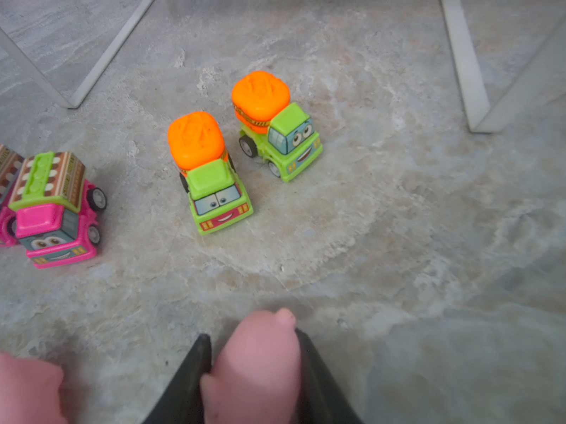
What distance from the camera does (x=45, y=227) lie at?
0.318 ft

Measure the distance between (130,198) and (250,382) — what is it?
12.0cm

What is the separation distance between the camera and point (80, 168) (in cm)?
11.9

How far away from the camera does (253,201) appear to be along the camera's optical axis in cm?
13.2

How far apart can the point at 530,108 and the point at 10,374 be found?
10.89 inches

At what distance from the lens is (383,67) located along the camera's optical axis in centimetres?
17.6

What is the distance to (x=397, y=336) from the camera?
0.339 ft

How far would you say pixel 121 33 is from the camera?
0.217 metres

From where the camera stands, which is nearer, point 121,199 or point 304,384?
point 304,384

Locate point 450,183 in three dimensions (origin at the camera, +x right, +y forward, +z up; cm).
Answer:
(8.4, 13.4, 1.4)

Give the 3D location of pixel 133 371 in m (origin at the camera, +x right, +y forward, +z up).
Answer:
(-0.065, 0.097, -0.065)

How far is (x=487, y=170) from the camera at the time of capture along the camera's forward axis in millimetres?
137

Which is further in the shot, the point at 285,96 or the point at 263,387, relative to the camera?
the point at 285,96

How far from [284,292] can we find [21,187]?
0.134m

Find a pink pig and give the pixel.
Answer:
[258, 363]

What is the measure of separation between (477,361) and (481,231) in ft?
0.173

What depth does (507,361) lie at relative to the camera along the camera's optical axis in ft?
0.329

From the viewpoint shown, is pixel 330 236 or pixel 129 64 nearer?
pixel 330 236
